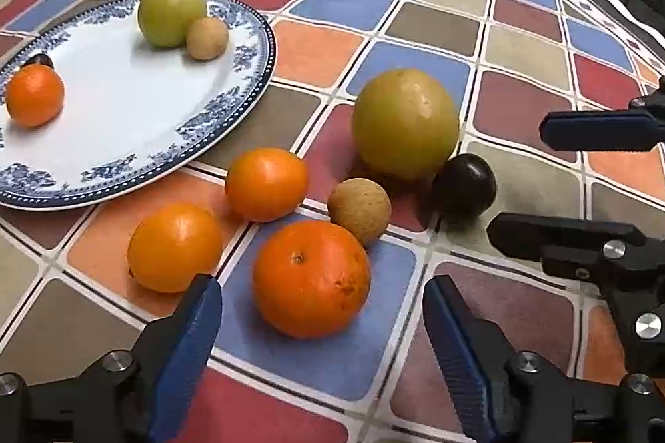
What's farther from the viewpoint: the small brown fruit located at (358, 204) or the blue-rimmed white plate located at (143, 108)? The blue-rimmed white plate.
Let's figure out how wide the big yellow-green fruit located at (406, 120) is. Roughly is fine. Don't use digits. Five centimetres.
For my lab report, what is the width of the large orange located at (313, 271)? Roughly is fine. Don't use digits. Four centimetres.
